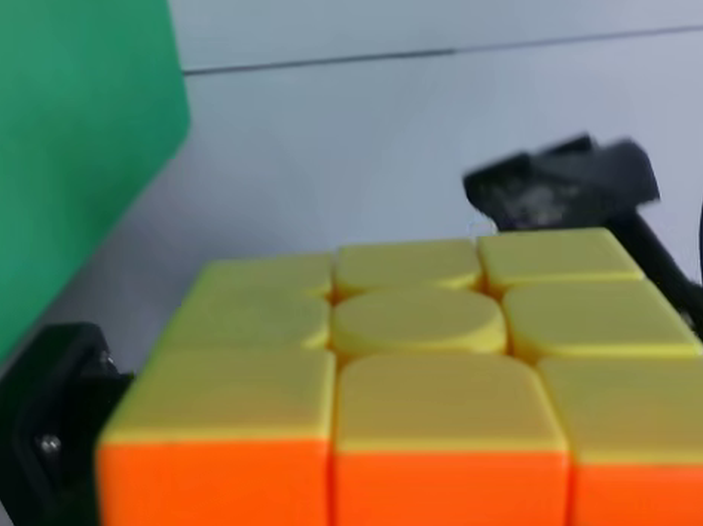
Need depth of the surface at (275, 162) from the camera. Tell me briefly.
Somewhere near 66.0cm.
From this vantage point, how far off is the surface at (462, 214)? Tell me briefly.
I'd estimate 66.6cm.
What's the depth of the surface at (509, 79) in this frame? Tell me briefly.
Around 60.8cm.
